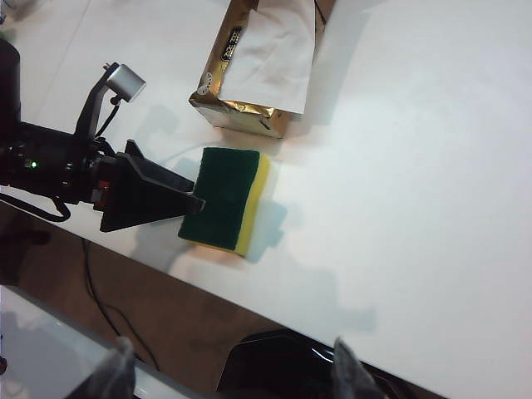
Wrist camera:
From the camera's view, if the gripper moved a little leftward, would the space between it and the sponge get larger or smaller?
smaller
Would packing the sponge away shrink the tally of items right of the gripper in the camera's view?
no
